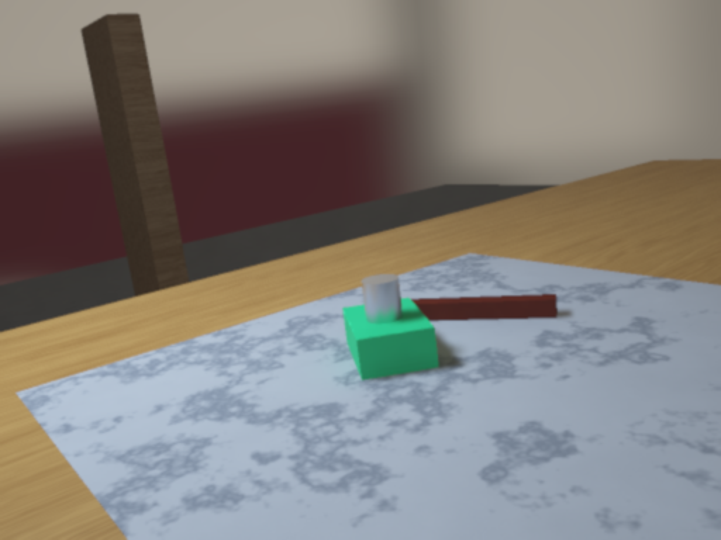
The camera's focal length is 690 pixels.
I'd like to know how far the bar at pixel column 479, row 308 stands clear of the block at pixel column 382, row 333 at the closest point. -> 2 cm
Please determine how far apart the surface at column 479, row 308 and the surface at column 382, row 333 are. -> 11 cm
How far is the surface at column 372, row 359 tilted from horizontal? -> 90°
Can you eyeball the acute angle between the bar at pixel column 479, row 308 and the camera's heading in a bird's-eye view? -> 71°
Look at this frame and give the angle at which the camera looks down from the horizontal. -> 13°
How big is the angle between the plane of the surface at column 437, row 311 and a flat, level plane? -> 88°
